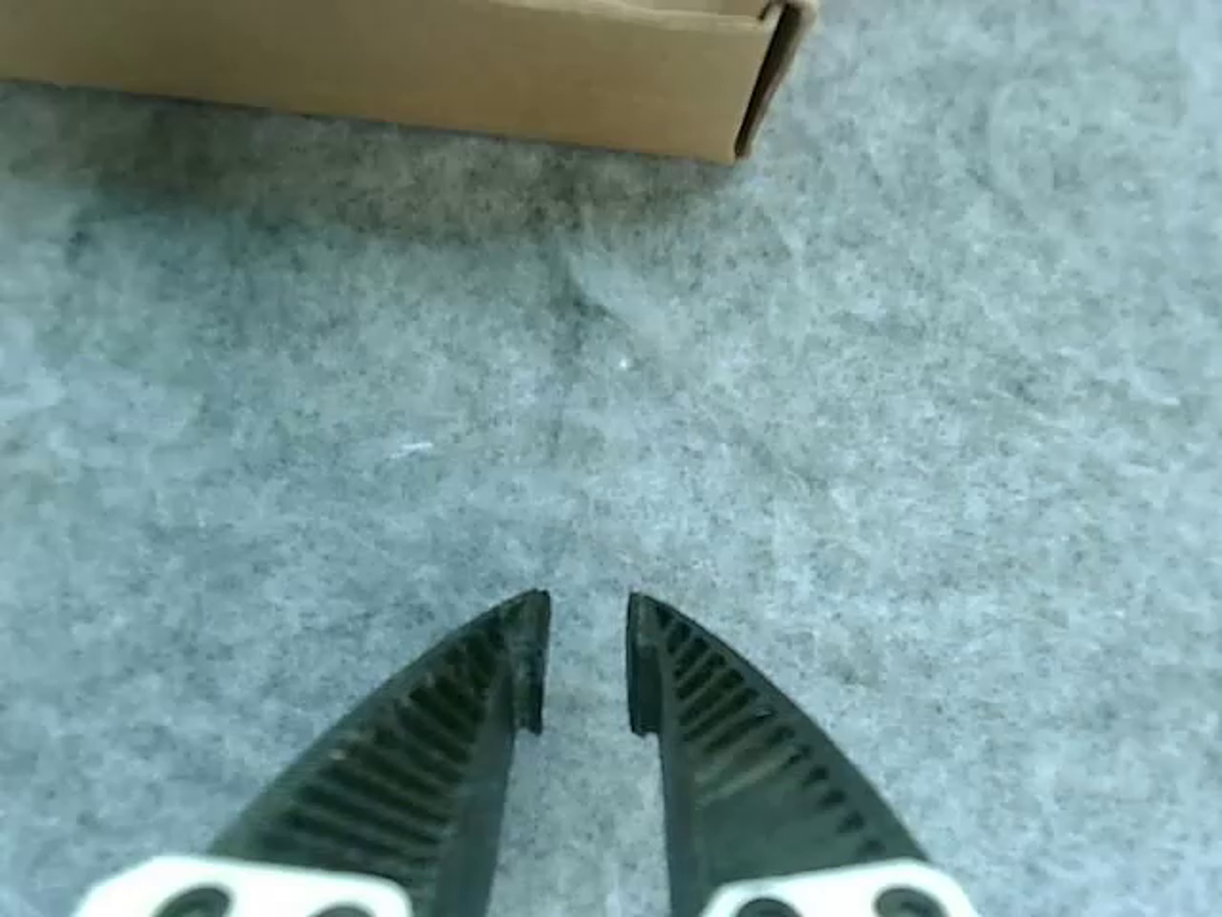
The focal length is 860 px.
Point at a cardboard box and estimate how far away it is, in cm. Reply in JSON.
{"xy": [676, 77], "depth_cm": 13.0}
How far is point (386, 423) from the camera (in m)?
0.14
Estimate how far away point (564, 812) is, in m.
0.13
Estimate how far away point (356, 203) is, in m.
0.15
